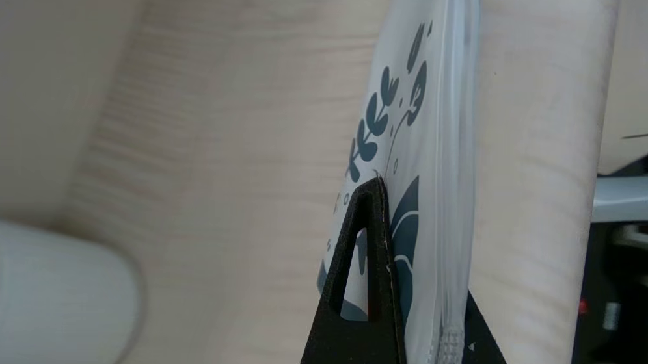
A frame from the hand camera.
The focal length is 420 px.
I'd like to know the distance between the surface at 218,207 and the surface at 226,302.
6.4 cm
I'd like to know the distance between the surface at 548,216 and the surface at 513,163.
3.5 cm
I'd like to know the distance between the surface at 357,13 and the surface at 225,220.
17.0 cm
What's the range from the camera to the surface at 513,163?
23.6 cm
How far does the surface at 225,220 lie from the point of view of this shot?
28.5 cm
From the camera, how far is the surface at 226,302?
26.6 cm
